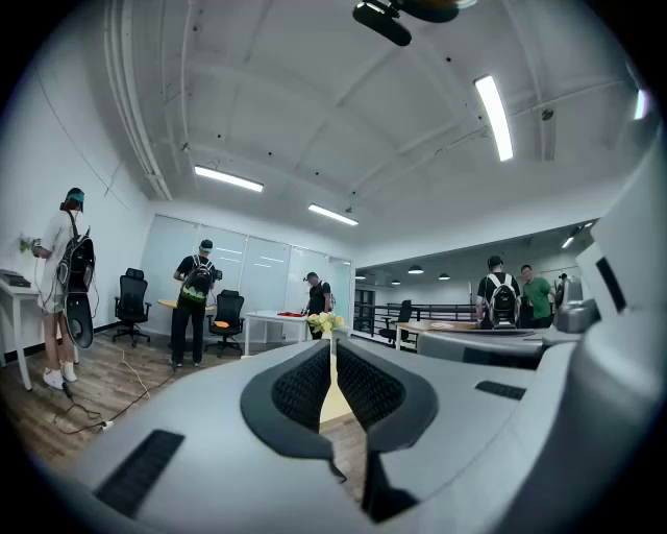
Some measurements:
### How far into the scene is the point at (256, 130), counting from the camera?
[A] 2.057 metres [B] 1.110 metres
[A]

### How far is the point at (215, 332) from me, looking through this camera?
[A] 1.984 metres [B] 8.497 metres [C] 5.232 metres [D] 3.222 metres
[A]

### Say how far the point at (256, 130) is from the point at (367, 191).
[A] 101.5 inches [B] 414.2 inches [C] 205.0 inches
[A]

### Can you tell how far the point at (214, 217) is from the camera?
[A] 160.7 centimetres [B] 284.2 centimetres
[B]

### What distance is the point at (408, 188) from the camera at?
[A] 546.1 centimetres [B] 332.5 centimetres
[B]

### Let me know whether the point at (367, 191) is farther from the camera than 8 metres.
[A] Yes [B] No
[B]

